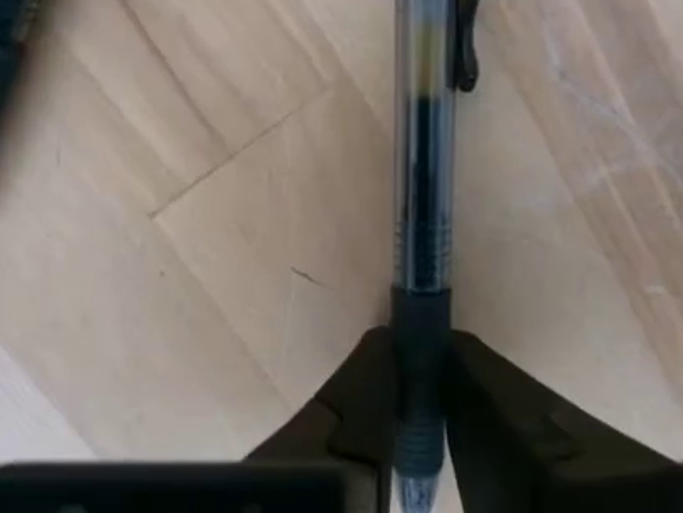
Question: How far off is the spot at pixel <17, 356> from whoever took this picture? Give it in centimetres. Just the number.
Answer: 11.8

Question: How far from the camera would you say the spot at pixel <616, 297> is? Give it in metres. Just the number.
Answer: 0.099

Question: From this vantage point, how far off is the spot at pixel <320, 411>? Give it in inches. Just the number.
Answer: 2.8

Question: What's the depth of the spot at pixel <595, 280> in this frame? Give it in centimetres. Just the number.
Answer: 9.8

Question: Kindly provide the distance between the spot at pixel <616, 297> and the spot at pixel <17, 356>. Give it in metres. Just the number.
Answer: 0.122

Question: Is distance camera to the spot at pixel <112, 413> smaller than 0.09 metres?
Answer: No

